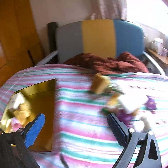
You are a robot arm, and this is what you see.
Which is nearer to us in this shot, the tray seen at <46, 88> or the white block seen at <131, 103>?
the white block

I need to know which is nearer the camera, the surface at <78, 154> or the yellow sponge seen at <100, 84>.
the surface at <78, 154>

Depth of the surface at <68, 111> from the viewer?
approximately 10.1 inches

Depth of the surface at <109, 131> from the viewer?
approximately 7.4 inches

